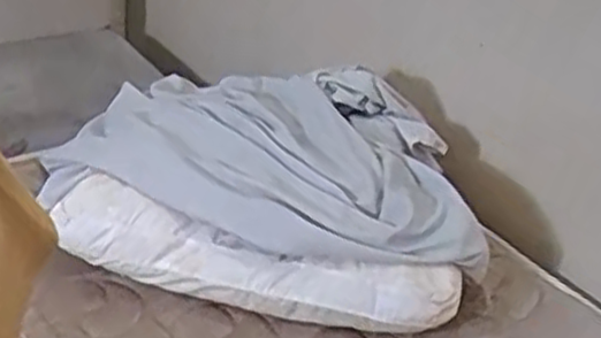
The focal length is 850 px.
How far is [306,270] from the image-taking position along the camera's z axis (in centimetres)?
126.3

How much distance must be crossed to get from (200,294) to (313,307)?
0.572 feet

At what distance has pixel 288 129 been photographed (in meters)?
1.474

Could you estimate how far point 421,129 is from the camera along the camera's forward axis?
157.8cm

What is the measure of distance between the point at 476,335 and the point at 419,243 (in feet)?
0.564

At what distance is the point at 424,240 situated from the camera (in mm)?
1314

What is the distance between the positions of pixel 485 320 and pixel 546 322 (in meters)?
0.114

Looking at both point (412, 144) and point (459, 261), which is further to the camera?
point (412, 144)

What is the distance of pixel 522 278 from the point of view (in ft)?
4.957

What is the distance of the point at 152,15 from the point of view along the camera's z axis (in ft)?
9.216

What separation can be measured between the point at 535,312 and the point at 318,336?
394mm

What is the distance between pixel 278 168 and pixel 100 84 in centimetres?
88.4

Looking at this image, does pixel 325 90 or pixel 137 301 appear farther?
pixel 325 90

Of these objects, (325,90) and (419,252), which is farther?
(325,90)

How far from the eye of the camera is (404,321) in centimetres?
120.7

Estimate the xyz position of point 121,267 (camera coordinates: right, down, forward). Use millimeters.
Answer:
(-280, 154, 1312)

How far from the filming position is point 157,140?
1.468 metres

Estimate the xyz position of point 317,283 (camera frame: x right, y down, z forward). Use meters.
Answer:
(0.025, 0.170, 1.254)

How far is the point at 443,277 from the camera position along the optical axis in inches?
50.09

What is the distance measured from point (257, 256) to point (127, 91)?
0.616 metres

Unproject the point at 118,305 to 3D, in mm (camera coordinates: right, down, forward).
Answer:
(-285, 213, 1311)
